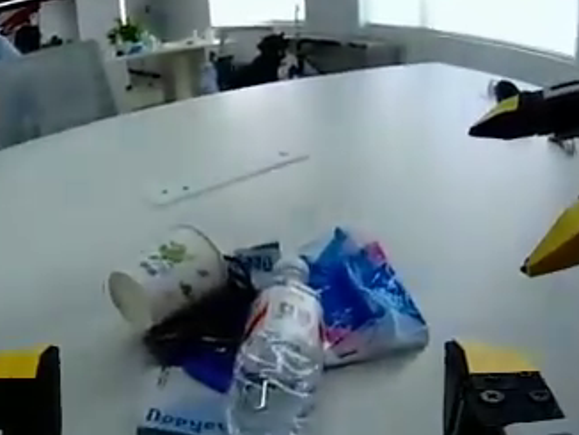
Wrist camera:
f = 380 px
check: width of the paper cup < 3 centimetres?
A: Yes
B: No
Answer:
B
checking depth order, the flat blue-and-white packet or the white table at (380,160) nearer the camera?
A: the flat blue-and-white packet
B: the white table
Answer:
A
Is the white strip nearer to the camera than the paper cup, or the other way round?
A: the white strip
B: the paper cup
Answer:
B
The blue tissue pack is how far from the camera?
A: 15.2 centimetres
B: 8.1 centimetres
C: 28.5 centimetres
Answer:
C
